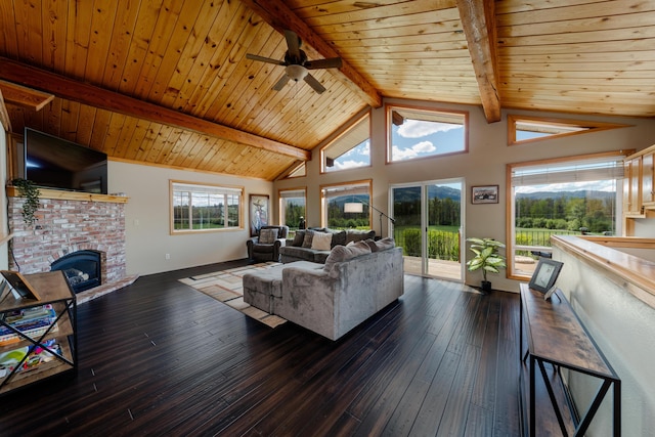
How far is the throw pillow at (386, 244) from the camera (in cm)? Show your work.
Endpoints: (376, 247), (394, 241)
Physical span ≈ 25.4 cm
Span in pixels = √((394 - 376)² + (247 - 241)²) = 19 px
Focal length ≈ 240 px
Distance from the camera = focal length · physical span / span in pixels = 240 · 25.4 / 19 = 320.8 cm
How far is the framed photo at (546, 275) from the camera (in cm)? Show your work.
Endpoints: (552, 259), (538, 291)
Physical span ≈ 27.6 cm
Span in pixels = √((552 - 538)² + (291 - 259)²) = 35 px
Distance from the camera = focal length · physical span / span in pixels = 240 · 27.6 / 35 = 189.3 cm
